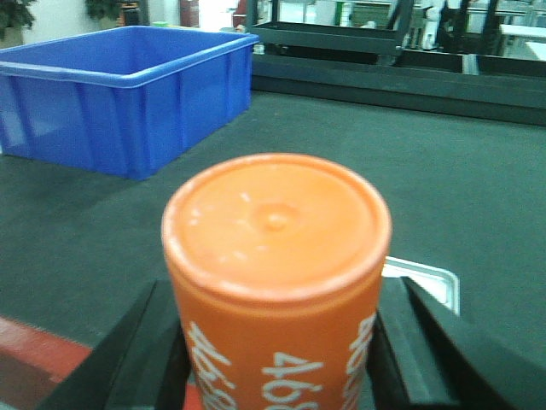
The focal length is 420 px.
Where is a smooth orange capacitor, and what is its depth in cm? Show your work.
Position in the image: (277, 238)
Edge pixels: (172, 281), (380, 281)
Span in pixels = 380 - 172 = 208 px
Actual span: about 3.8 cm
Distance from the camera = focal length * actual span / span in pixels = 420 * 3.8 / 208 = 7.7 cm
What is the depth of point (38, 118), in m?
0.695
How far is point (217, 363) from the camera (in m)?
0.080
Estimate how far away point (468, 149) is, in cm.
83.9
